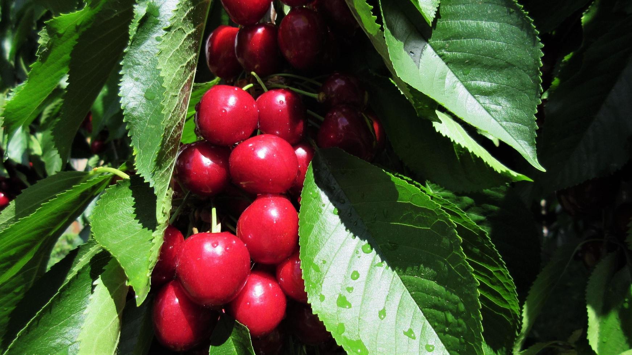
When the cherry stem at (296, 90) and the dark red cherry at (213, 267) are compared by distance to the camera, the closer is the dark red cherry.
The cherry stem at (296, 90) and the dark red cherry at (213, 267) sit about 0.078m from each other.
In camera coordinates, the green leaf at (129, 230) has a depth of 0.204m.
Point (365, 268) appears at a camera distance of 0.201m.
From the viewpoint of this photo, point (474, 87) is 0.210m away.
